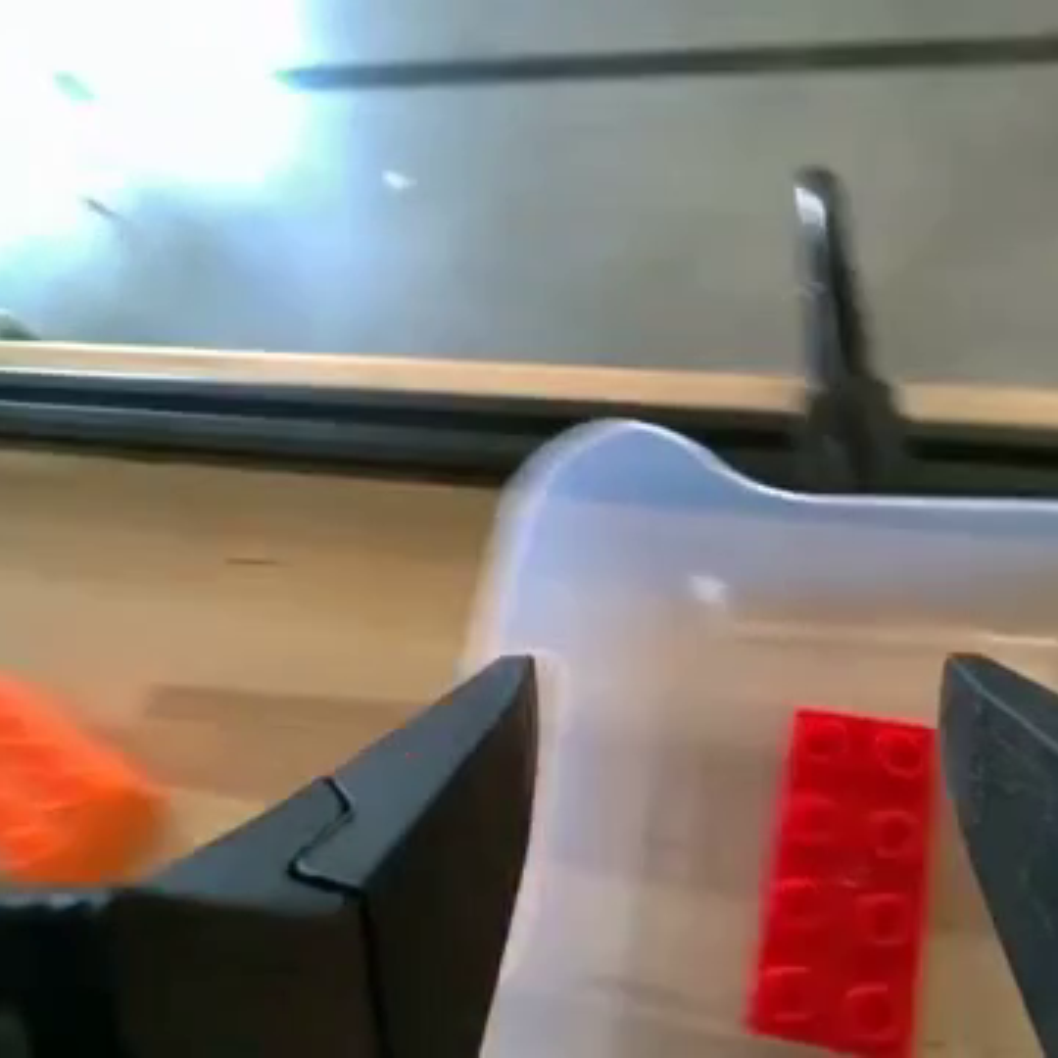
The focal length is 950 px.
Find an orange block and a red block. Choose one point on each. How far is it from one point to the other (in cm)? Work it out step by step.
Orange block: pixel (42, 794), depth: about 23.5 cm
Red block: pixel (847, 886), depth: about 18.7 cm
Gap across the image: about 19.1 cm
Depth gap = 23.5 - 18.7 = 4.8 cm
Total distance = sqrt(gap across the image^2 + depth gap^2) = sqrt(19.1^2 + 4.8^2) = 19.7 cm
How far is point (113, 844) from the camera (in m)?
0.240
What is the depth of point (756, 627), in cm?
23.9
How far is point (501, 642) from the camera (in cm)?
16.6
